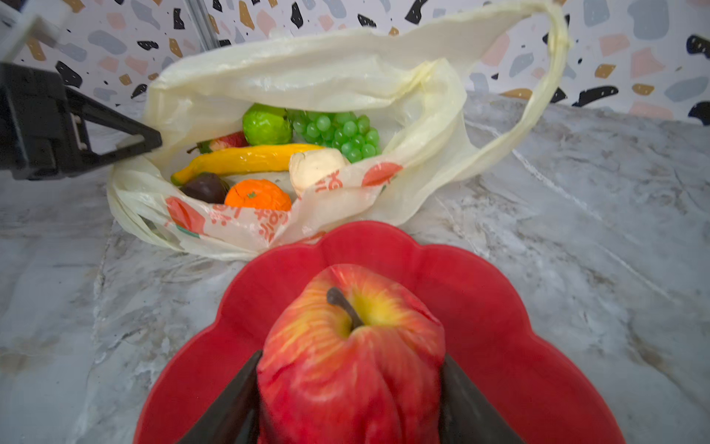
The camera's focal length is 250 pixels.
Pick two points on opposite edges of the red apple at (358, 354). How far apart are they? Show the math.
Physical span: about 5.8 cm
Edges: (263, 354), (444, 354)
Span in the image = 444 - 263 = 181 px
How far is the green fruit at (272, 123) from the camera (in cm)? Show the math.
Physical span: about 6.3 cm
Edges: (243, 125), (290, 122)
Span in the image = sqrt((290 - 243)^2 + (125 - 122)^2) = 47 px
Distance = focal length * physical span / span in the image = 250 * 6.3 / 47 = 33.5 cm
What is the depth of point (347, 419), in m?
0.063
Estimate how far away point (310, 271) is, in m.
0.209
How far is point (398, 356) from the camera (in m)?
0.073
